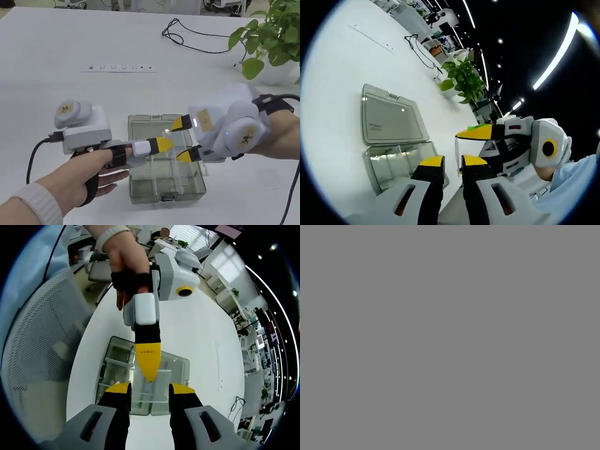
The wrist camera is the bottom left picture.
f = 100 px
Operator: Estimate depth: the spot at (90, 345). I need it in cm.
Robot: Roughly 21.7 centimetres.
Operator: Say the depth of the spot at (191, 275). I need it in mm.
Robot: Roughly 105 millimetres.
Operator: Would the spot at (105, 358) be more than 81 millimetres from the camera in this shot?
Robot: Yes.
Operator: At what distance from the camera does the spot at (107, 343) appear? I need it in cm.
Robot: Roughly 23.9 centimetres.
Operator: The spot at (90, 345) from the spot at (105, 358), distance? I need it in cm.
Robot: Roughly 7.6 centimetres.
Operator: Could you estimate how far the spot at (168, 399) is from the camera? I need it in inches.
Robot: Roughly 8.6 inches.
